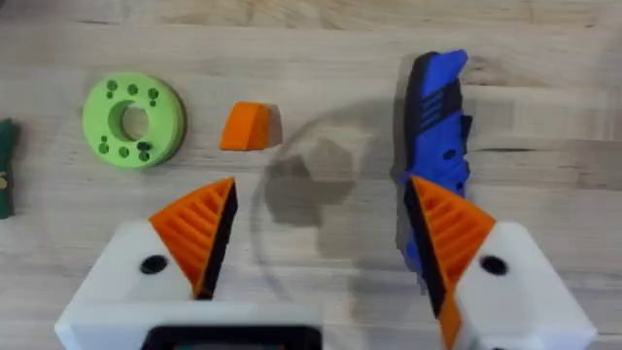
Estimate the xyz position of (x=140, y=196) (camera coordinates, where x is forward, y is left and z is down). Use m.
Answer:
(0.349, 0.172, 0.027)

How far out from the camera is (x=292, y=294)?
1.153ft

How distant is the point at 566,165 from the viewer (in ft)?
1.094

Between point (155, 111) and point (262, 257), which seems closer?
point (155, 111)

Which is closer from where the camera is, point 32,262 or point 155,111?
point 155,111

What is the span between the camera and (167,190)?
347 mm

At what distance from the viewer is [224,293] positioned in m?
0.354

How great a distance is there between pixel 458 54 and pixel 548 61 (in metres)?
0.102

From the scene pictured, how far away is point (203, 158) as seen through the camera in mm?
344

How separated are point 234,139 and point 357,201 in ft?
0.462

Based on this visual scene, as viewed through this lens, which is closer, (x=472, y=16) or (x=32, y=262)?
(x=472, y=16)

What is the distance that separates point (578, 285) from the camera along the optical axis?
1.119ft

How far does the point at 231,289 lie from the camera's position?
1.158 ft

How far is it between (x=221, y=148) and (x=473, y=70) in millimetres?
240

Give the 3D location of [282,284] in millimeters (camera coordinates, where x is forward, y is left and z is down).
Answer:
(351, 33, 113)

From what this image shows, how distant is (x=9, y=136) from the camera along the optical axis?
344mm

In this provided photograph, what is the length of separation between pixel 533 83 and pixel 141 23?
1.218 ft

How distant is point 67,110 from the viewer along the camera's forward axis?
1.132 ft

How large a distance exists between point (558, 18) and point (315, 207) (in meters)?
0.283

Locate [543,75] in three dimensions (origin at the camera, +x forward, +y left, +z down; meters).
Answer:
(0.328, -0.211, -0.087)

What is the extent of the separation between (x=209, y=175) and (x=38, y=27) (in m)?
0.216
